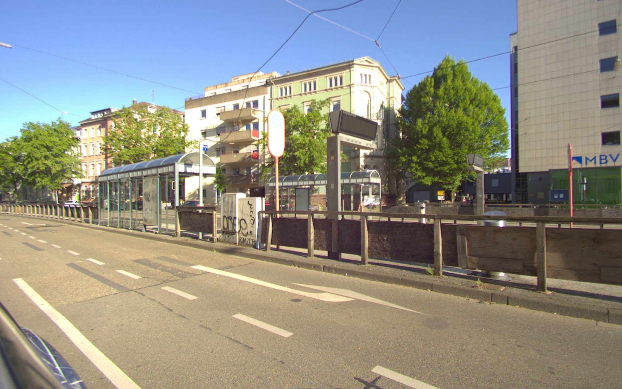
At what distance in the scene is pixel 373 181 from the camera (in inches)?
735

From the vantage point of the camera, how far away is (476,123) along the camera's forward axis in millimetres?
28428

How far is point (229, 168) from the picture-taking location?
43625 millimetres

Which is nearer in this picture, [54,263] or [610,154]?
[54,263]

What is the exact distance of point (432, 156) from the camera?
28.5m

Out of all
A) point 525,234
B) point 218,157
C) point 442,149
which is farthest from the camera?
point 218,157

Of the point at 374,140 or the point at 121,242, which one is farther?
the point at 121,242

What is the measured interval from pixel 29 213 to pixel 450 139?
1553 inches

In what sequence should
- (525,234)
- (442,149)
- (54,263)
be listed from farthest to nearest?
(442,149) → (54,263) → (525,234)

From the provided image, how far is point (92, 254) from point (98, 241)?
3.24m

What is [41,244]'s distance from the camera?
1099 cm

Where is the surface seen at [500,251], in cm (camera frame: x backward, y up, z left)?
(-485, -85, -291)

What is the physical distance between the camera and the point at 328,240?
698 cm

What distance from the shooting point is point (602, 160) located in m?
26.4

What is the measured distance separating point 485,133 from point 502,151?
17.0 feet

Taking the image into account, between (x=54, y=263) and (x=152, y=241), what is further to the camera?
(x=152, y=241)

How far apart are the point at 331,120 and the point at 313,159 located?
25977 millimetres

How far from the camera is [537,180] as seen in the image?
32.9 meters

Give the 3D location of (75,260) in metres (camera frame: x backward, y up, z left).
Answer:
(-8.02, -1.61, 5.71)

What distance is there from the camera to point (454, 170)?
1187 inches

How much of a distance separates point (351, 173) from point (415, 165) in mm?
7743

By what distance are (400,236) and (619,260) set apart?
2.87 meters

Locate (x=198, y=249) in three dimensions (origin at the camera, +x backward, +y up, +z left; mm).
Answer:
(-9360, -1567, 3124)
